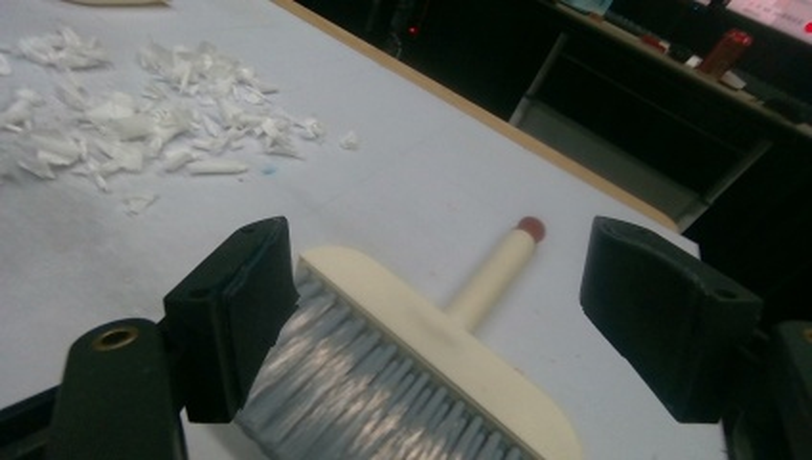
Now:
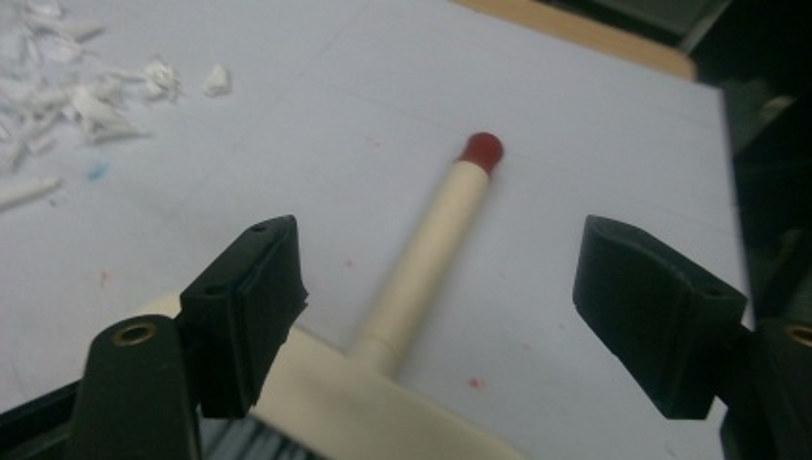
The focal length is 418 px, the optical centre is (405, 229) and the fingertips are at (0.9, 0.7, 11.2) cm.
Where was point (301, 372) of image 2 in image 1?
[414, 310]
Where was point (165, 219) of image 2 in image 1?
[311, 211]
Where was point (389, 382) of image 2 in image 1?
[472, 337]
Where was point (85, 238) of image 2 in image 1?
[259, 206]
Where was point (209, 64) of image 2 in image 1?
[345, 129]
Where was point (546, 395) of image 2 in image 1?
[565, 394]
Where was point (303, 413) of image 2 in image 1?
[415, 332]
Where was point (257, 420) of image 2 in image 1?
[382, 332]
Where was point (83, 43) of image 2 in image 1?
[265, 95]
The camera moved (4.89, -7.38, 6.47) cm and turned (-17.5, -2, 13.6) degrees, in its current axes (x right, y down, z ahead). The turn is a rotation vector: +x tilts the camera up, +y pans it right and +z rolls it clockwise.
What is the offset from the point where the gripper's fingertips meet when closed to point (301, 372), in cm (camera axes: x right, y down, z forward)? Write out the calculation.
Match in image 1: (414, 310)
Lens distortion: small
Without the rotation = (414, 310) rotated by (17.5, 2, -13.6) degrees = (432, 176)
Shift in y = 176 − 372 = -196 px
Pixels from centre = 176 − 229 = -53 px
Depth = (focal length × move down − pixels from centre × move ahead) ÷ shift = (418 × (-7.38) − (-53) × 6.47) ÷ (-196) = (-3084.84 − (-342.91)) ÷ (-196) = -2741.93 ÷ (-196) = 14.0 cm
Right of the camera = (x − centre x) × depth ÷ focal length = (301 − 405) × 14.0 ÷ 418 = -3.5 cm
Down from the camera = (y − centre y) × depth ÷ focal length = (372 − 229) × 14.0 ÷ 418 = 4.8 cm
From the fingertips = (right, down, depth) − fingertips = (-3.5, 4.8, 14.0) − (0.9, 0.7, 11.2) = (-4.4, 4.1, 2.8) cm
Would closing now pinch that exact spot? no
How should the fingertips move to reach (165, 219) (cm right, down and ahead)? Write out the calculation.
Match in image 1: (311, 211)
Lens distortion: small
Without the rotation = (311, 211) rotated by (17.5, 2, -13.6) degrees = (304, 102)
Shift in x = 304 − 165 = 139 px
Pixels from centre = 304 − 405 = -101 px
Depth = (focal length × move right − pixels from centre × move ahead) ÷ shift = (418 × 4.89 − (-101) × 6.47) ÷ 139 = (2044.02 − (-653.47)) ÷ 139 = 2697.49 ÷ 139 = 19.4 cm
Right of the camera = (x − centre x) × depth ÷ focal length = (165 − 405) × 19.4 ÷ 418 = -11.1 cm
Down from the camera = (y − centre y) × depth ÷ focal length = (219 − 229) × 19.4 ÷ 418 = -0.5 cm
From the fingertips = (right, down, depth) − fingertips = (-11.1, -0.5, 19.4) − (0.9, 0.7, 11.2) = (-12.0, -1.2, 8.2) cm
Would closing now pinch that exact spot? no
